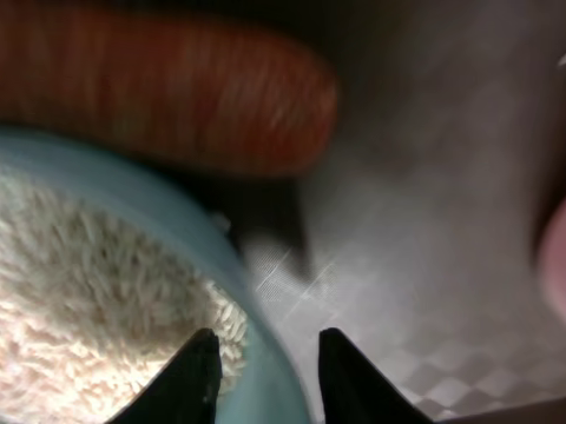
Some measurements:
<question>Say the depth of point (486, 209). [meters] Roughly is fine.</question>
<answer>roughly 0.10m</answer>
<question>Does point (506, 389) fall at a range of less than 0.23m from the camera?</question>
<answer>yes</answer>
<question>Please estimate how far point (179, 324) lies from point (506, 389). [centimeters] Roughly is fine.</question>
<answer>roughly 11cm</answer>
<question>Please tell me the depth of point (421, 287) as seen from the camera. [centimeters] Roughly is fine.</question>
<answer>roughly 11cm</answer>
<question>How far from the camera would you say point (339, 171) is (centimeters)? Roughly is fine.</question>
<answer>roughly 9cm</answer>
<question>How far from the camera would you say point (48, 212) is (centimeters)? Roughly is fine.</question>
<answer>roughly 8cm</answer>
